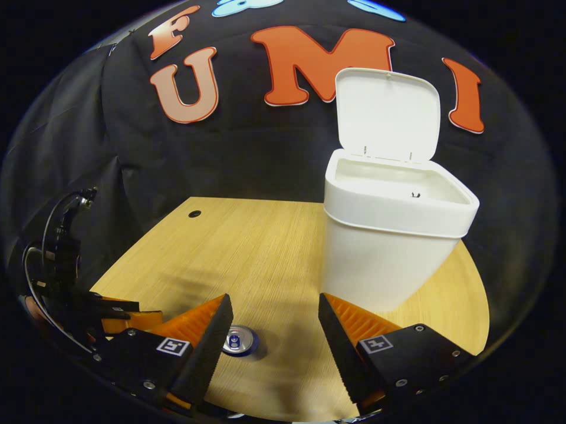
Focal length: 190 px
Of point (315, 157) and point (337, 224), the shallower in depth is point (337, 224).
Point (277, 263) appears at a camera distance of 17 inches.
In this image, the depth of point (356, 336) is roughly 3 inches.
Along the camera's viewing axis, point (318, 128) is 17 inches out.
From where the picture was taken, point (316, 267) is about 16 inches away.
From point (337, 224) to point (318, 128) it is 13 inches.
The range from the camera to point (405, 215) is 6 inches.
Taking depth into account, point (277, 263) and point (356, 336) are 14 inches apart.
